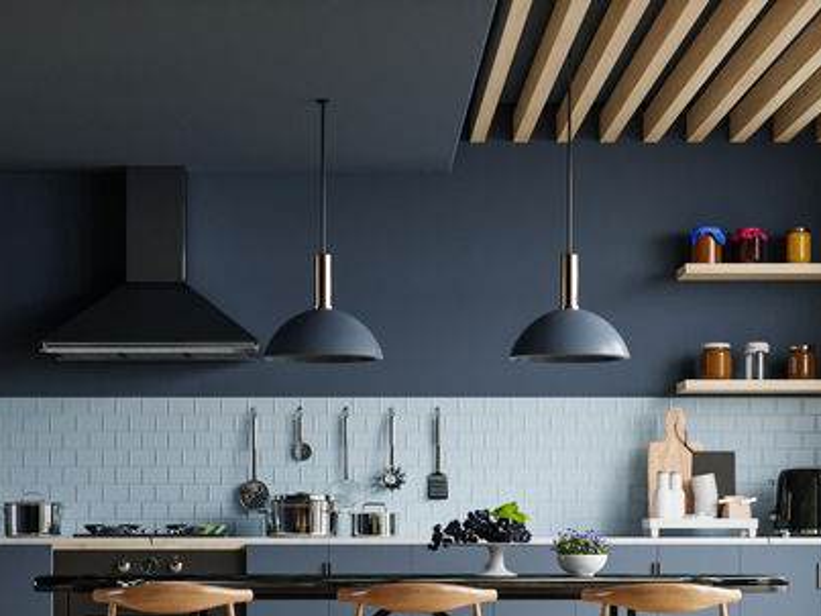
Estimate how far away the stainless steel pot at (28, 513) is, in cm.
634.0
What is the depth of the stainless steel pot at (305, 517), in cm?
637.5
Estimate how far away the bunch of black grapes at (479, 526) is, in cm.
503.9
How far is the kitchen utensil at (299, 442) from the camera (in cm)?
671.9
